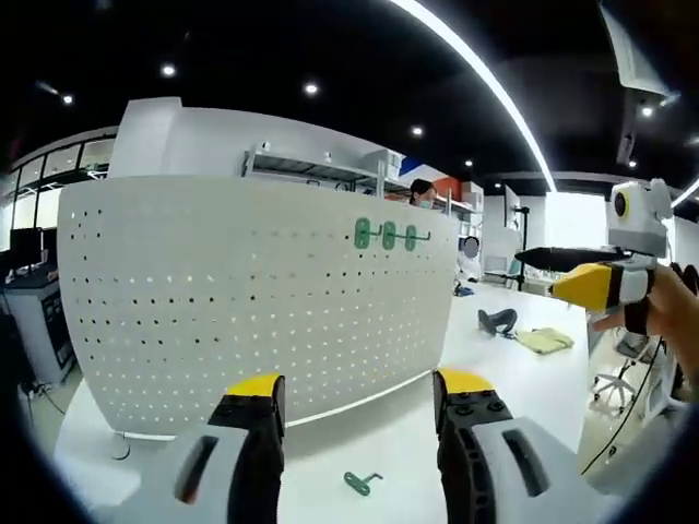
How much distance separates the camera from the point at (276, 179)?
approx. 245.9 centimetres
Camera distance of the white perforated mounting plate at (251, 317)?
approx. 25.9 centimetres
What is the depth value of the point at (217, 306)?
approx. 23.4 centimetres
